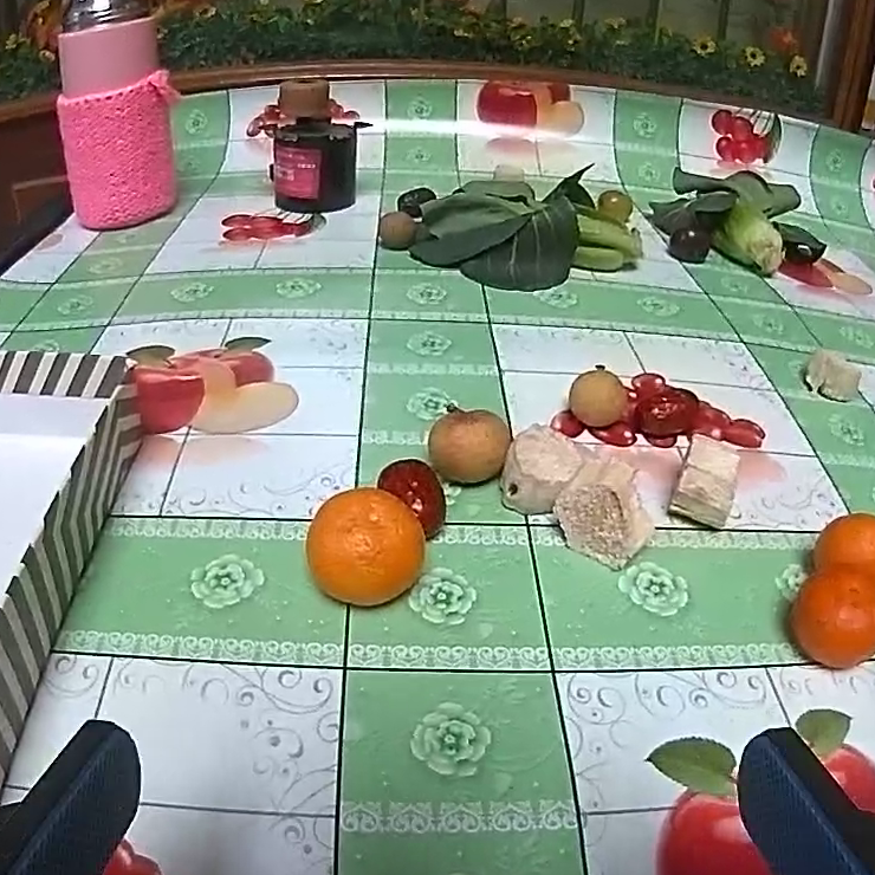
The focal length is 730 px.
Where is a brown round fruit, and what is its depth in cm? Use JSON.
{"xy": [471, 444], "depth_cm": 24.4}
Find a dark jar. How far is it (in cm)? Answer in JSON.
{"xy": [313, 168], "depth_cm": 43.2}
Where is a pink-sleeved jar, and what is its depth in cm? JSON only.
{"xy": [116, 121], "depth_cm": 38.0}
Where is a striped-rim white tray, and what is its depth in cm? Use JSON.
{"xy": [69, 523], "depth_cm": 19.6}
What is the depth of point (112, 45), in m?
0.350
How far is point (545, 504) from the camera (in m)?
0.245
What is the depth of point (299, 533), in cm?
23.8
